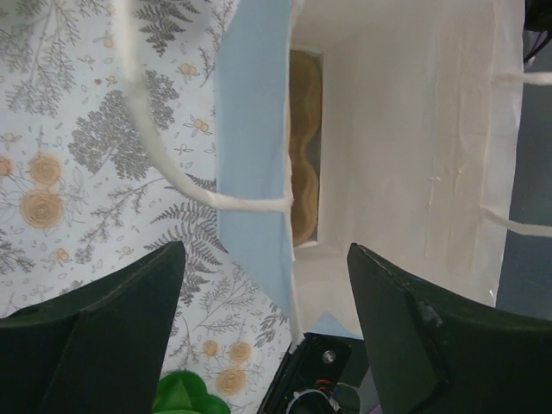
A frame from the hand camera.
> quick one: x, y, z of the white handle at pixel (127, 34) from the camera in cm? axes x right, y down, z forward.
[-14.9, -18.4, 35.0]
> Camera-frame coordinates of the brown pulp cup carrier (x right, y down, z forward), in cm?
[4.0, -14.7, 37.4]
